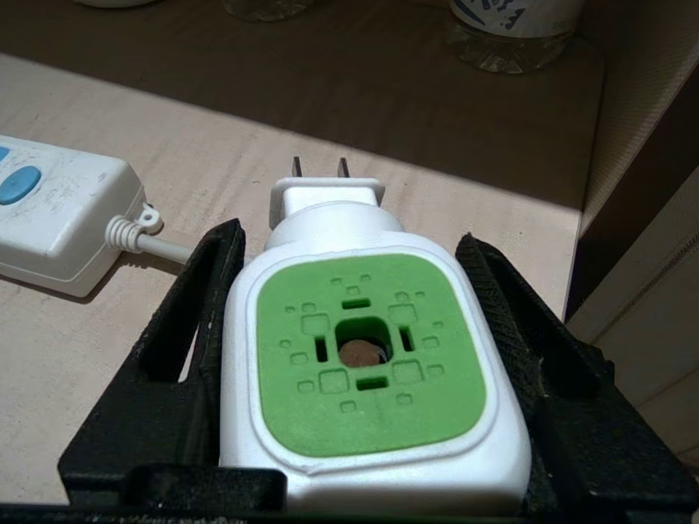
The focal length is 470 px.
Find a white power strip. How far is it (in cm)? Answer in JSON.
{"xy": [8, 204], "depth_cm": 17.9}
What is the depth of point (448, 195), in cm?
20.7
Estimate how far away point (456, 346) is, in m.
0.074
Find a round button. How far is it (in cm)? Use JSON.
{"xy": [24, 177], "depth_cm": 18.6}
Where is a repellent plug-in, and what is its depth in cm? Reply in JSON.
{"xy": [393, 434], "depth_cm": 6.6}
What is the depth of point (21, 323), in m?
0.178
